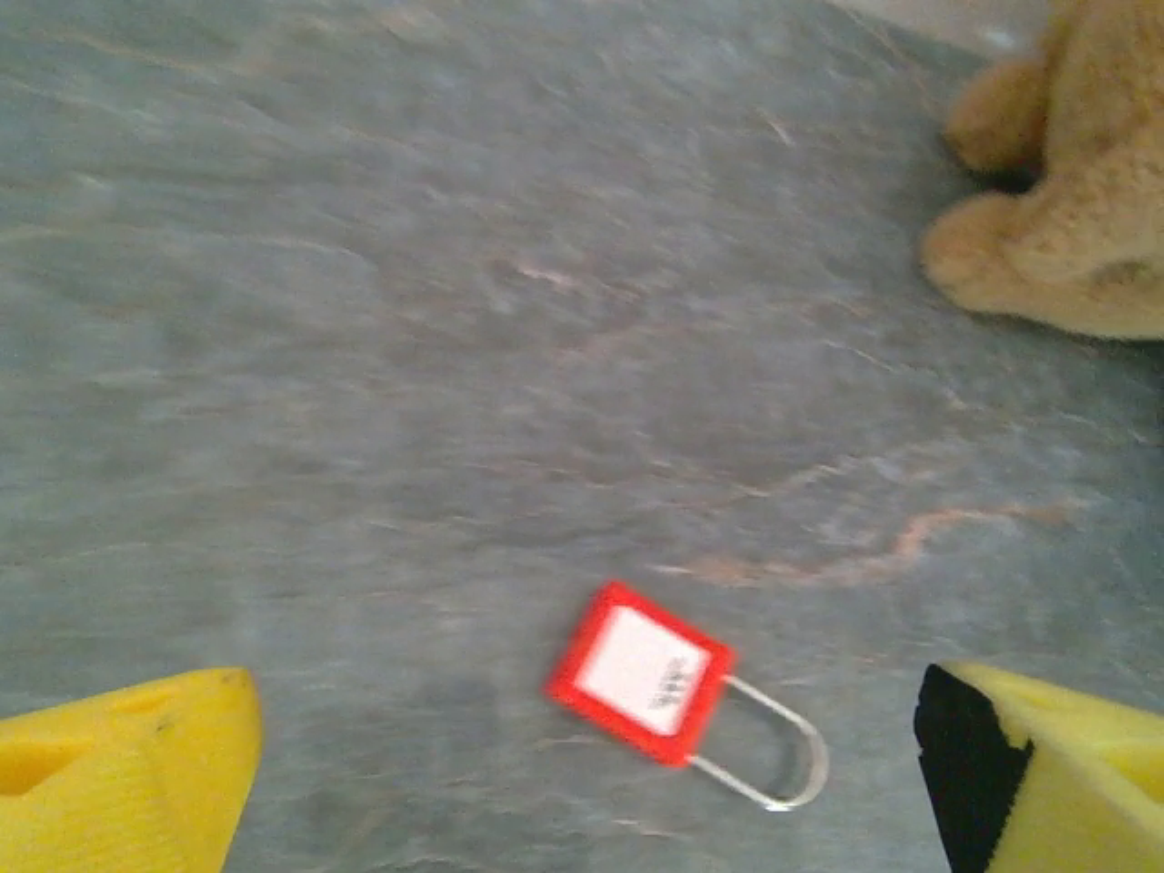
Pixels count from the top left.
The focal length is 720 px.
### What's the z-distance of the white label from the camera?
21.1 cm

### Can I get the width of the white label?
3.2 cm

